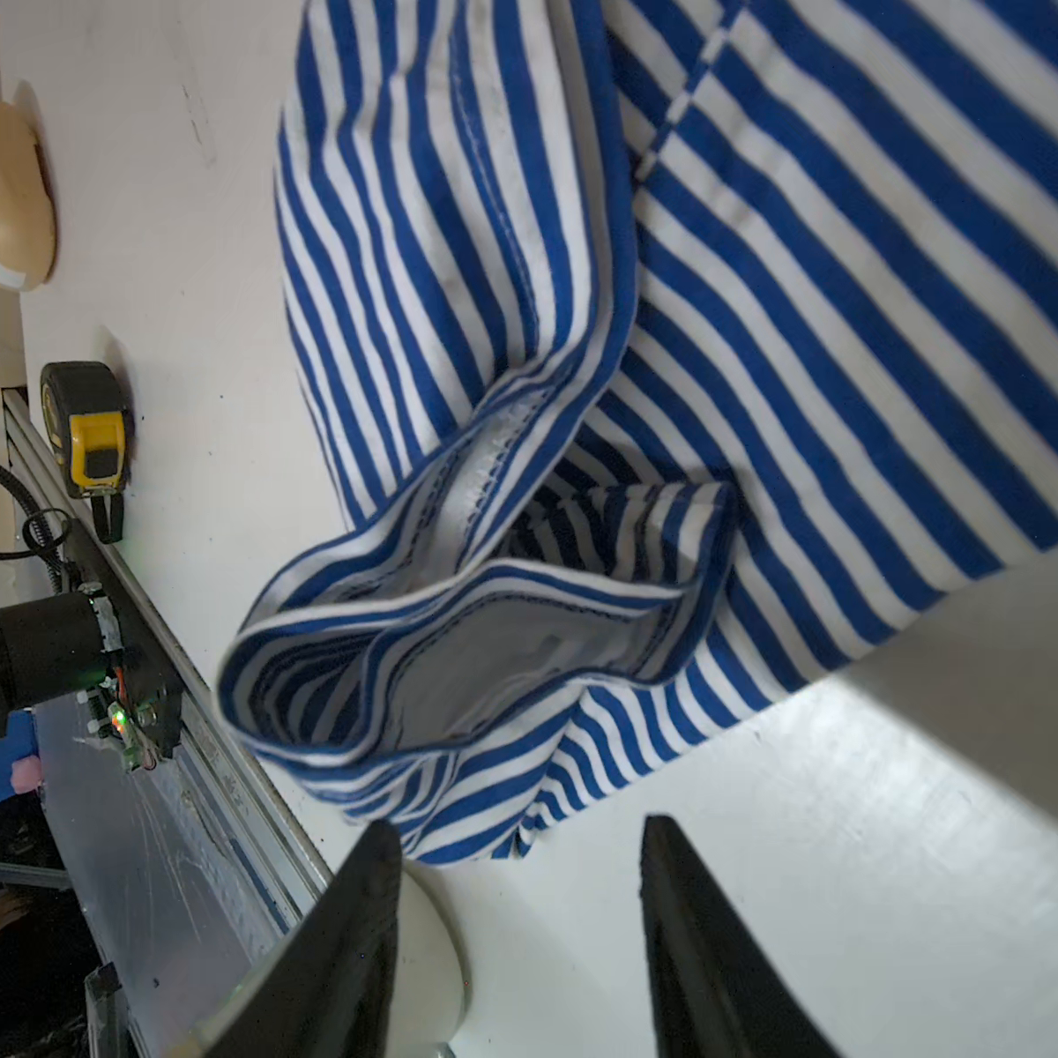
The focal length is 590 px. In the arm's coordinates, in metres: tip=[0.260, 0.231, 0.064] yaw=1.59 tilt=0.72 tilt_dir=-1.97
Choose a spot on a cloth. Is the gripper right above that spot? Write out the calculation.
Cloth: pixel (771, 302)
Spot straight below the gripper: (660, 717)
Gap right in the image ≈ 0.021 m
Gap up in the image ≈ 0.083 m
Image right, in the arm's axes = (cos(yaw), sin(yaw)) = (cos(1.59), sin(1.59)) = (-0.019, 1.000)
Image up, in the arm's axes = (-sin(yaw), cos(yaw)) = (-1.000, -0.019)
Move = gap right · image right + gap up · image up = 0.021 · (-0.019, 1.000) + 0.083 · (-1.000, -0.019) = (-0.083, 0.019) m
New position = tip + move = (0.260, 0.231) + (-0.083, 0.019) = (0.177, 0.250) m
Distance to move = √((-0.083)² + 0.019²) = 0.085 m
Lined up (within 0.02 m)? 0.085 ≥ 0.02, so no
